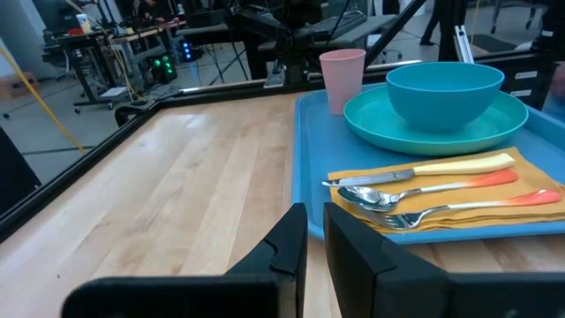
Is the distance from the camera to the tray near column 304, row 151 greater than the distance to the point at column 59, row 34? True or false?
False
